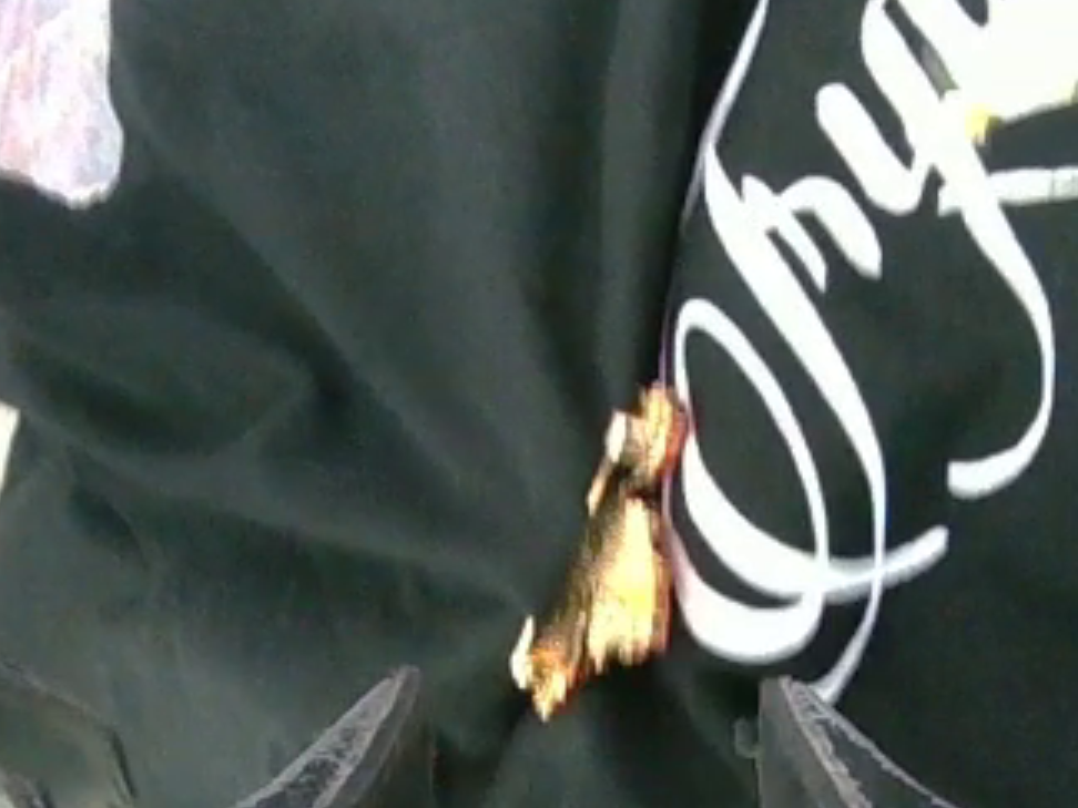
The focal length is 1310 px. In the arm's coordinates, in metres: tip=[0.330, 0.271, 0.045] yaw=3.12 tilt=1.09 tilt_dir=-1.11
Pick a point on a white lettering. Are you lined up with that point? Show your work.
White lettering: at (840, 384)
Where the gripper would land if lowered vertically: (715, 699)
Error right in the image ≈ 0.018 m
Error up in the image ≈ 0.039 m
Image right, in the arm's axes = (cos(yaw), sin(yaw)) = (cos(3.12), sin(3.12)) = (-1.000, 0.022)
Image up, in the arm's axes = (-sin(yaw), cos(yaw)) = (-0.022, -1.000)
Move = error right · image right + error up · image up = 0.018 · (-1.000, 0.022) + 0.039 · (-0.022, -1.000) = (-0.019, -0.039) m
Goal = tip + move = (0.330, 0.271) + (-0.019, -0.039) = (0.311, 0.232) m
Length of the move = √((-0.019)² + (-0.039)²) = 0.043 m
Lined up (within 0.02 m)? 0.043 ≥ 0.02, so no
